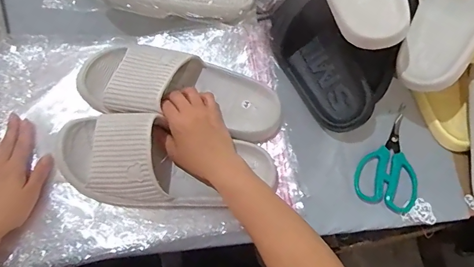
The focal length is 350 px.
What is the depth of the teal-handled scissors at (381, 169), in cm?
49.9
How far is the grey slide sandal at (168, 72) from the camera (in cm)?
49.9
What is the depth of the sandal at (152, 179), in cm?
46.3
